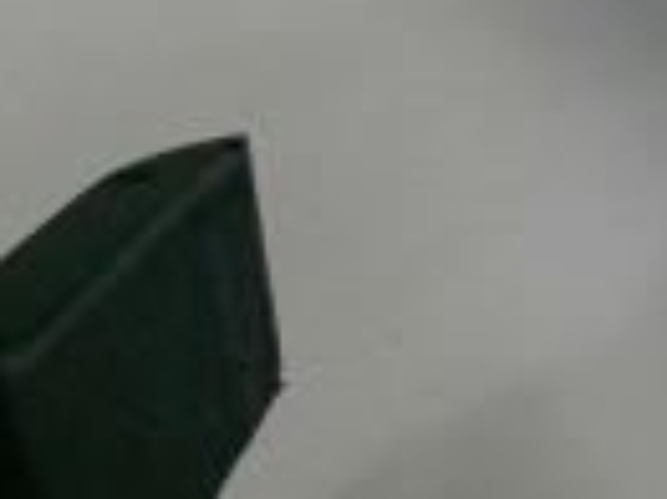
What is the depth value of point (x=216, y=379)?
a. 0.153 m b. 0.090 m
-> b
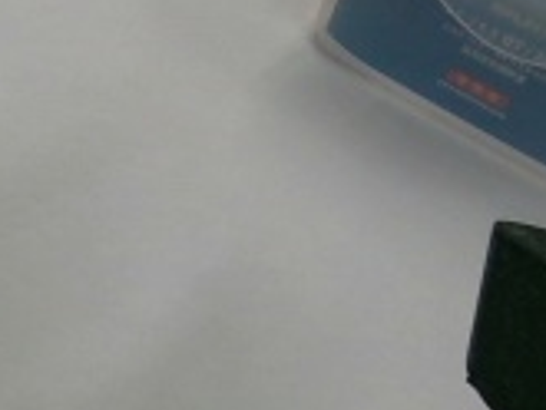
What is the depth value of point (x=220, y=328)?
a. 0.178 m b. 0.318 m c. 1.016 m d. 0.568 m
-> a
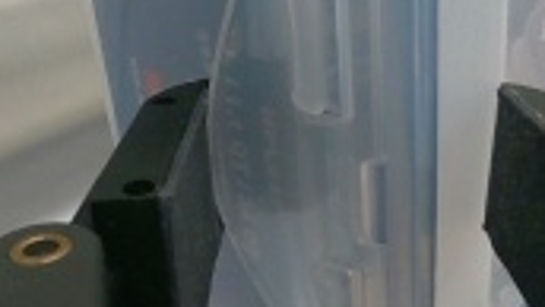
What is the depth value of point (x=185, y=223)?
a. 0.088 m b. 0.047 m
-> a
